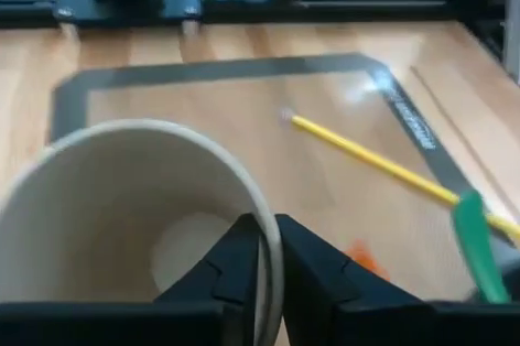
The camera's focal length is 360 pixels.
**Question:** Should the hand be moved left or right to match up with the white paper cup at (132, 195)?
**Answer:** Left.

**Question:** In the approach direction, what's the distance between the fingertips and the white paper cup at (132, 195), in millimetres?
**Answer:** Approx. 23 millimetres.

